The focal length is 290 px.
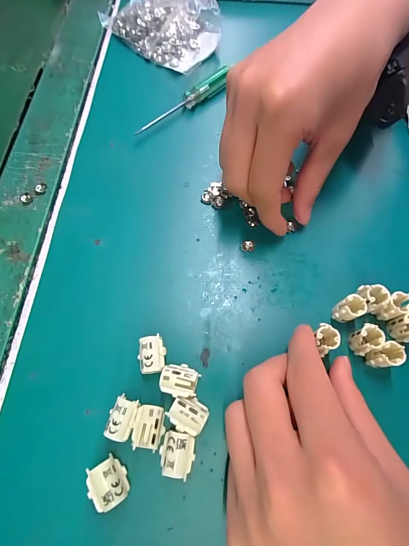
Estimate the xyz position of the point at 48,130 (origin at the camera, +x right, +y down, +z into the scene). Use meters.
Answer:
(-0.140, -0.128, 0.264)

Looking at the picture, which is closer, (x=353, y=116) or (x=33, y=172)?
(x=353, y=116)

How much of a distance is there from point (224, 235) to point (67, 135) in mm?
171

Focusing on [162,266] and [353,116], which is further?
[162,266]

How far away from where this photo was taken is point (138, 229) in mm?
230

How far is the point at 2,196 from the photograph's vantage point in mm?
238

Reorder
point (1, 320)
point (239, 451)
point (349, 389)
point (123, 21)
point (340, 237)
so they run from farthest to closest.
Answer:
point (123, 21)
point (340, 237)
point (1, 320)
point (349, 389)
point (239, 451)

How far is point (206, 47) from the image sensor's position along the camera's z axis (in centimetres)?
30.6

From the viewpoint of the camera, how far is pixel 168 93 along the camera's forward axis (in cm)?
29.0

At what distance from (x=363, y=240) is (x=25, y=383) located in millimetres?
258

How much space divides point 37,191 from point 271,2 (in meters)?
0.34

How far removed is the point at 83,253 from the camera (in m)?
0.22

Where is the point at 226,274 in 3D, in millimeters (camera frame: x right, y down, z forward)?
(16, 1, 218)

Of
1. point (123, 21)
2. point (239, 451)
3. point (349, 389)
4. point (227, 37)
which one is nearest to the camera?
point (239, 451)

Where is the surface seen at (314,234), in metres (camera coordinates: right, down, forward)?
(0.087, -0.030, 0.231)

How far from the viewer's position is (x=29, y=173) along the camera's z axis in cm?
24.5

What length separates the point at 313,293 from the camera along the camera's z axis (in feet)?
0.69

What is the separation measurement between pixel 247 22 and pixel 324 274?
339 mm

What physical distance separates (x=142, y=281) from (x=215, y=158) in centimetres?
12.7

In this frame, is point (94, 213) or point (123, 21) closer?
point (94, 213)

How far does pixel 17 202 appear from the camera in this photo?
235 millimetres

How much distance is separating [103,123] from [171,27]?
13.4 cm

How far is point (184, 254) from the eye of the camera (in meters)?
0.22
